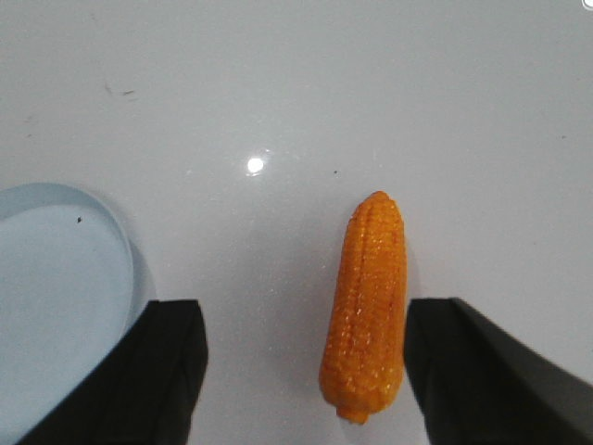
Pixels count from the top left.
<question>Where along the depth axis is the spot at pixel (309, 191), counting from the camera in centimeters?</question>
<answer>33.9 cm</answer>
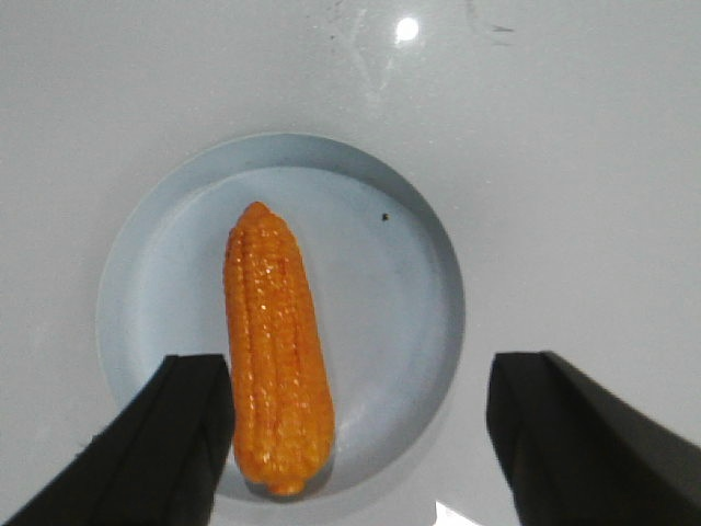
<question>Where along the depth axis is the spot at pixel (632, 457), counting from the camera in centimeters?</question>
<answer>7.4 cm</answer>
